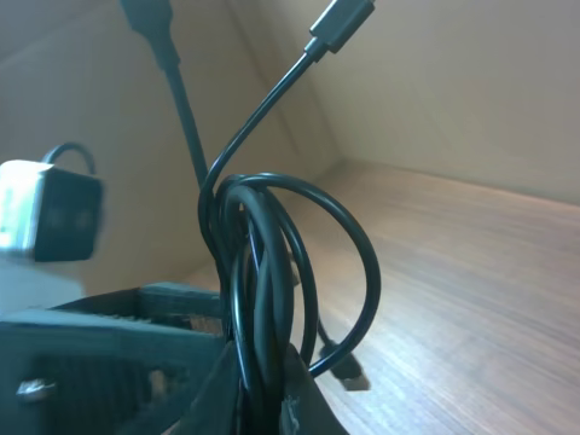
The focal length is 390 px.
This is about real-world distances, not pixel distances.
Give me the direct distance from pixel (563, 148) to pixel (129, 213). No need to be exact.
Approx. 84 cm.
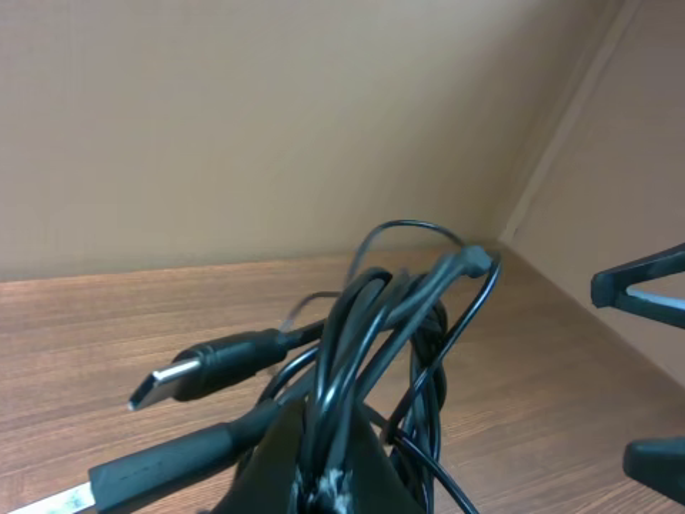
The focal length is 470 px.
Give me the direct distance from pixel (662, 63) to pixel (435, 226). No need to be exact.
Approx. 46 cm.
